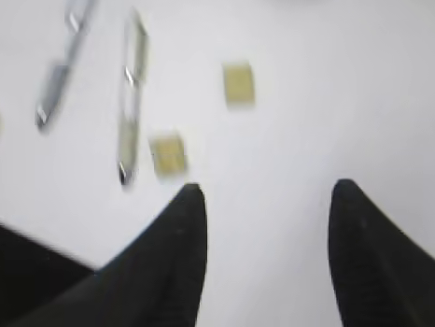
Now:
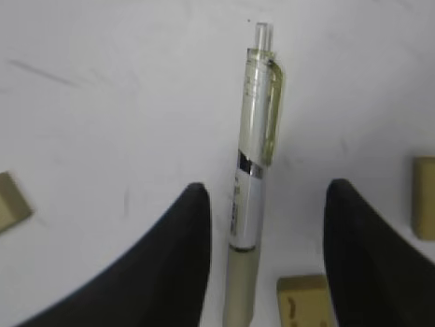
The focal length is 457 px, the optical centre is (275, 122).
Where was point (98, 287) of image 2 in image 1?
on the gripper
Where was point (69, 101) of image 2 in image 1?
[23, 49]
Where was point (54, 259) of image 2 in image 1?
[15, 149]
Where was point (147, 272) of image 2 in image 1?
on the gripper
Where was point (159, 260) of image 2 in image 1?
on the gripper
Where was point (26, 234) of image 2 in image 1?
out of view
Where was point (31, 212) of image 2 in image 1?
out of view
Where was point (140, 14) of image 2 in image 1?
out of view
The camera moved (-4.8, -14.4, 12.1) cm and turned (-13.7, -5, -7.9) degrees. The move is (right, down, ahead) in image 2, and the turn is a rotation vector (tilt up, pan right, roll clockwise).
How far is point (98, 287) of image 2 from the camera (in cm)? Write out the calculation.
Match in image 1: it moves with the camera, so can't triangulate
Depth ≈ 7.2 cm
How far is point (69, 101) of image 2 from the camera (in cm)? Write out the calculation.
Match in image 1: (23, 49)
Lens distortion: small
Corrected for the turn = (23, 49) rotated by (13.7, 5, 7.9) degrees = (76, -97)
Disparity in y = -97 - 101 = -198 px
Pixels from centre = -97 - 122 = -219 px
Depth = (focal length * move down - pixels from centre * move ahead) / disparity = (457 * (-14.4) - (-219) * 12.1) / (-198) = (-6580.8 - (-2649.9)) / (-198) = -3930.9 / (-198) = 19.9 cm
